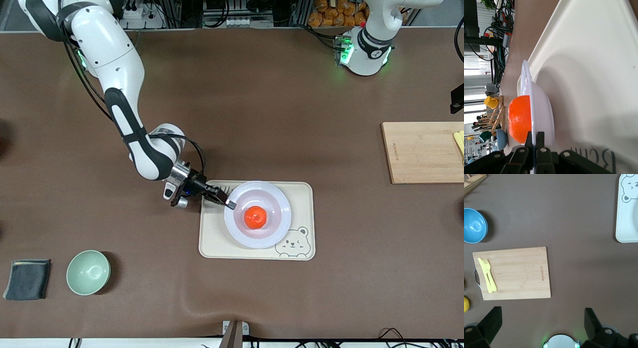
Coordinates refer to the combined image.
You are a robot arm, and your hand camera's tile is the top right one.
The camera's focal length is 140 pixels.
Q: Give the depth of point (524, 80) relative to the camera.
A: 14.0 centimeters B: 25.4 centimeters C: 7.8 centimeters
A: B
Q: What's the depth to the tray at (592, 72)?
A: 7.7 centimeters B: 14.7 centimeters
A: B
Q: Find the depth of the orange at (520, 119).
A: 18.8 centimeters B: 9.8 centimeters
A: A
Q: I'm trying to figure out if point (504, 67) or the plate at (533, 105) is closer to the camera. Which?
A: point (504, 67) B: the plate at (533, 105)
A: B
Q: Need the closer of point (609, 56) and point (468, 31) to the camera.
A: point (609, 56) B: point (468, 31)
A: A
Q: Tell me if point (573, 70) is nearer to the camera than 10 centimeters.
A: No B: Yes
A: A
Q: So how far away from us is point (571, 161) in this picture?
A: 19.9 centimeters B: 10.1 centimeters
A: B
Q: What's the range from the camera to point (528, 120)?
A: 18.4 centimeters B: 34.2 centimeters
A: A
